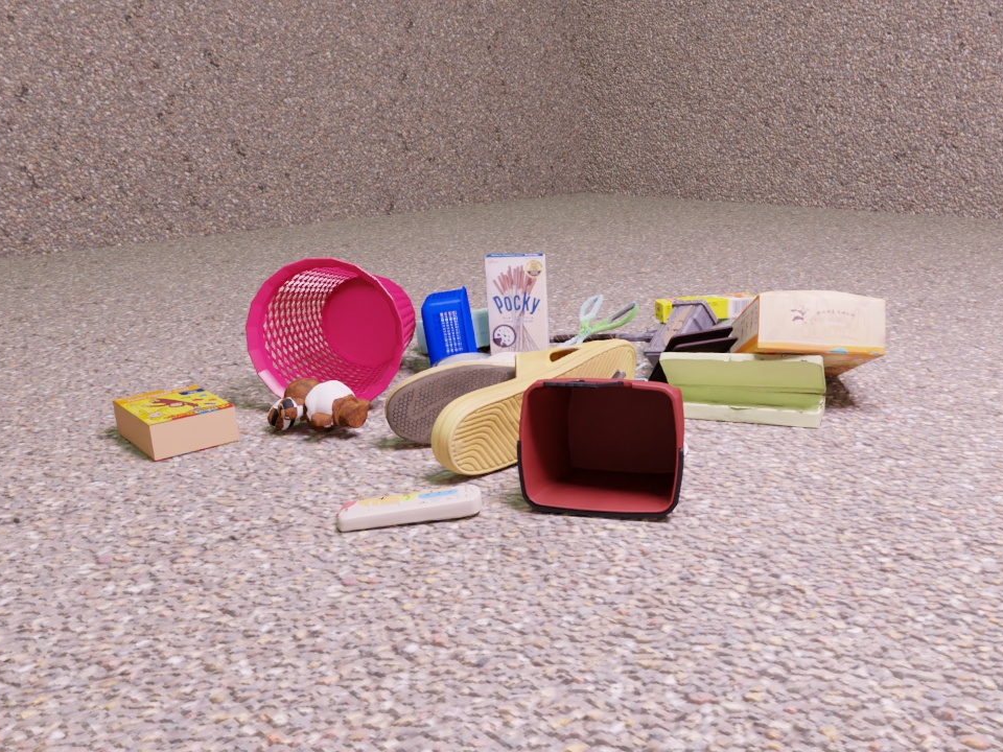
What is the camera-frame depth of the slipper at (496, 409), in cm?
99.7
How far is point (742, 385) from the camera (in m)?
1.058
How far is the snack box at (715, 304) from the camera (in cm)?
140.0
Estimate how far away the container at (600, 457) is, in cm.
83.2
